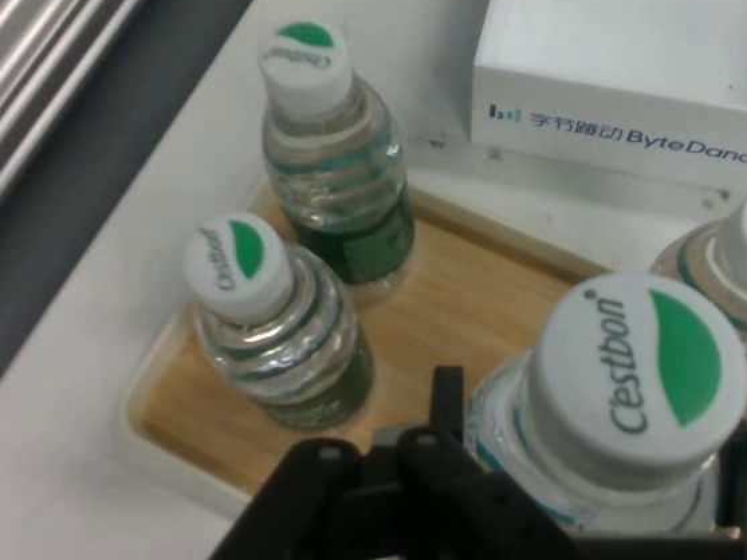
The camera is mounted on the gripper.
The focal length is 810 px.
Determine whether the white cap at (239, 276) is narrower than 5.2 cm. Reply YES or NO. YES.
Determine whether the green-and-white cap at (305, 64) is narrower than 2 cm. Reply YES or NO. NO.
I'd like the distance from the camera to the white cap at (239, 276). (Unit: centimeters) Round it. 25
